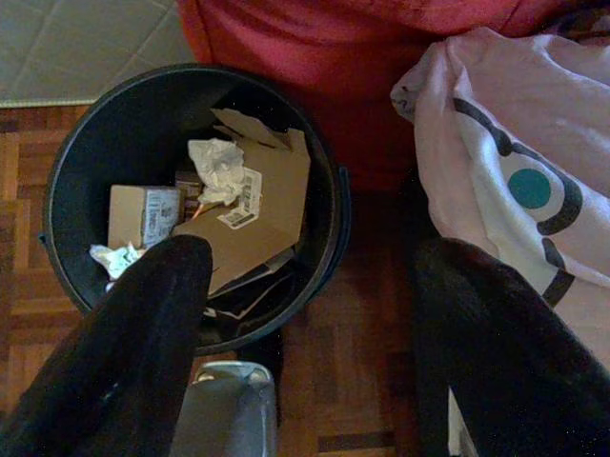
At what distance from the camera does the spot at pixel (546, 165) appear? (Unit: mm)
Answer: 246 mm
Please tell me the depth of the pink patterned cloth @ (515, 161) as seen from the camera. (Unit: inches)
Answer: 10.0 in
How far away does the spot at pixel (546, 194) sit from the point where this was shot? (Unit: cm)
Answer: 24.3 cm
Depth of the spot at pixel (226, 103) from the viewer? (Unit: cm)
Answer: 43.9 cm
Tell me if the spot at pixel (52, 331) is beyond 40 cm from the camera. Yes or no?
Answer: yes
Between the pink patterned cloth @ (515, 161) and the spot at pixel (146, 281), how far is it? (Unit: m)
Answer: 0.257 m
